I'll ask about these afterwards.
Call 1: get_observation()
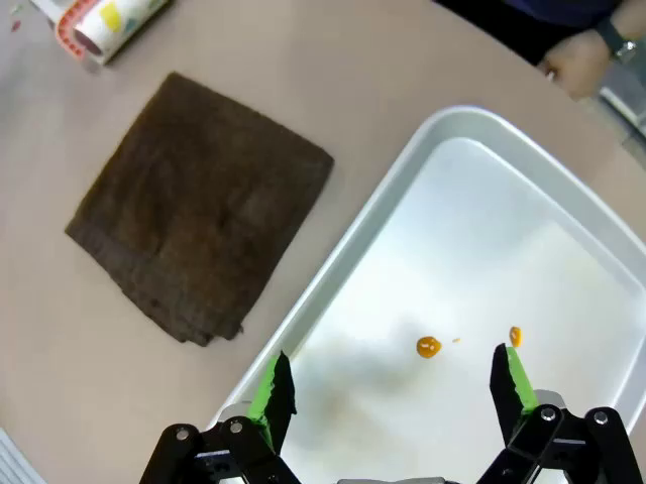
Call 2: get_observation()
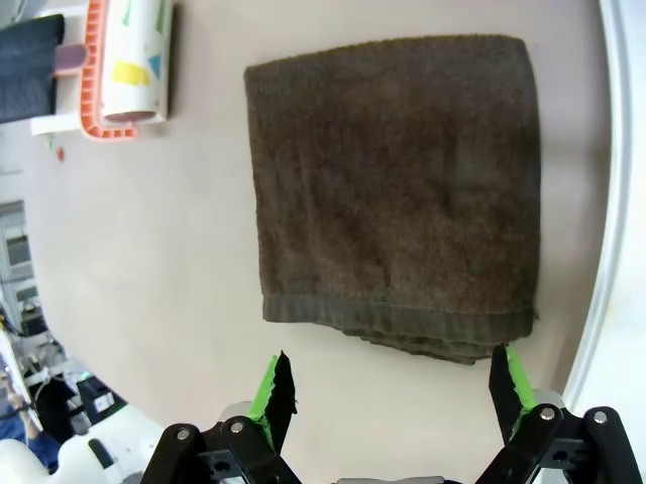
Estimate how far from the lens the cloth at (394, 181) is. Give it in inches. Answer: 7.1 inches
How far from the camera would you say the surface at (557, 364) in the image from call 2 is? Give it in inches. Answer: 6.3 inches
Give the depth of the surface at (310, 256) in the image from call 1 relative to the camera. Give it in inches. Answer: 9.9 inches
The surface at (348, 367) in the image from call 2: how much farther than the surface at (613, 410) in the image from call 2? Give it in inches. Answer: 6.2 inches
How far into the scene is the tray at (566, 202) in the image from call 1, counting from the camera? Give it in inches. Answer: 9.8 inches
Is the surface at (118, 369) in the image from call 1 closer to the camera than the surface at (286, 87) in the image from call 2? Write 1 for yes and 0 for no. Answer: 0
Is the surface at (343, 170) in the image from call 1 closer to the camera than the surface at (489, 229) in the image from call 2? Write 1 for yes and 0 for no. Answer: 0
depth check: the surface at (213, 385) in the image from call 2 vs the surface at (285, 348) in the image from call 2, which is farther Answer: the surface at (213, 385) in the image from call 2
